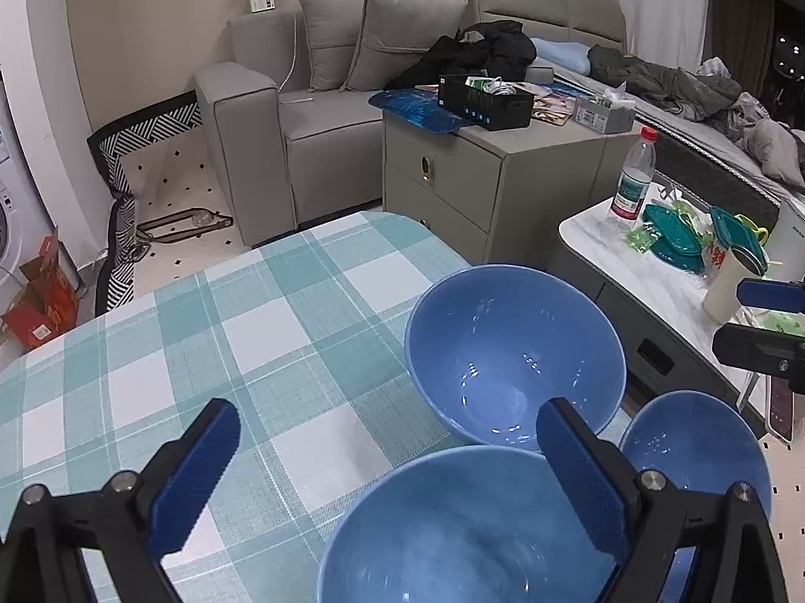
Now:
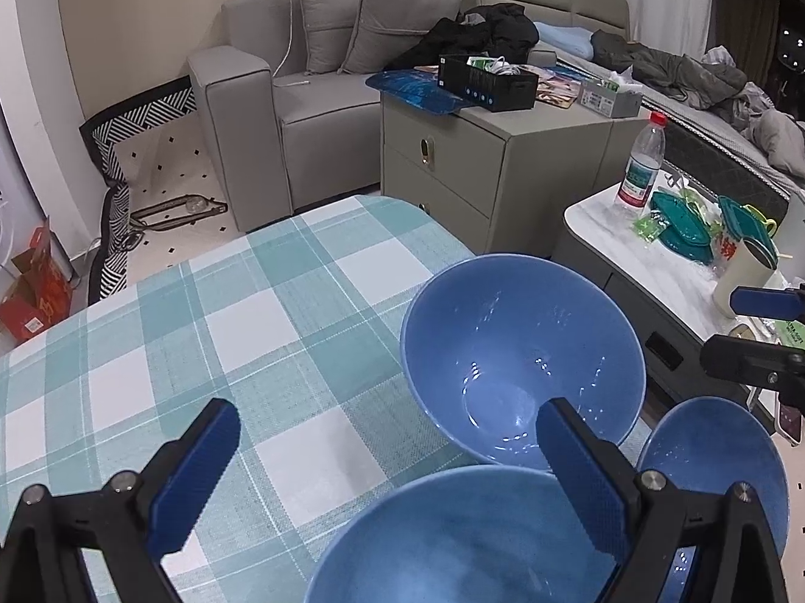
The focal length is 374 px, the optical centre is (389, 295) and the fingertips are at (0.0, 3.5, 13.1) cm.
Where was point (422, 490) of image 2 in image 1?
[423, 466]
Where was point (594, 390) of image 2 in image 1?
[579, 387]
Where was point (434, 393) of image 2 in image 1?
[437, 389]
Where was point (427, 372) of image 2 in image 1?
[431, 371]
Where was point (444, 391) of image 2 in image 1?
[446, 387]
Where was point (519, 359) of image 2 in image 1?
[516, 361]
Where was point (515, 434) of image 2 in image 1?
[510, 425]
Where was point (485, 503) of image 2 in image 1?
[479, 482]
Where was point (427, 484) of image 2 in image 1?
[428, 461]
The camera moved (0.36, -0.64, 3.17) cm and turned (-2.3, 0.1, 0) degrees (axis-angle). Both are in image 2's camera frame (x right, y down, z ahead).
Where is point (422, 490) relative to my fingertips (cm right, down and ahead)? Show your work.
Same point in image 1: (423, 466)
Lens distortion: too large to triangulate
Estimated depth ≈ 16.3 cm
Right of the camera ≈ 1.6 cm
Down from the camera ≈ 9.4 cm
From the fingertips = (right, down, depth) - fingertips = (1.6, 9.4, 16.3) - (0.0, 3.5, 13.1) = (1.6, 5.9, 3.2) cm
Would closing now pinch that exact spot? no
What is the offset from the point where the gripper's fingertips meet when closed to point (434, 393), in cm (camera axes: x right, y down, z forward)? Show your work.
Same point in image 1: (437, 389)
Lens distortion: small
With the camera's turn undone = (437, 389) rotated by (2.3, -0.1, 0) degrees = (436, 373)
Disparity in y = 373 - 393 = -20 px
Pixels from centre = 373 - 295 = 78 px
Depth = (focal length · move down - pixels from centre · move ahead) / disparity = (374 · (-0.64) - 78 · 3.17) / (-20) = (-239.36 - 247.26) / (-20) = -486.62 / (-20) = 24.3 cm
Right of the camera ≈ 3.0 cm
Down from the camera ≈ 6.6 cm
From the fingertips = (right, down, depth) - fingertips = (3.0, 6.6, 24.3) - (0.0, 3.5, 13.1) = (3.0, 3.1, 11.2) cm
Would closing now pinch that exact spot? no
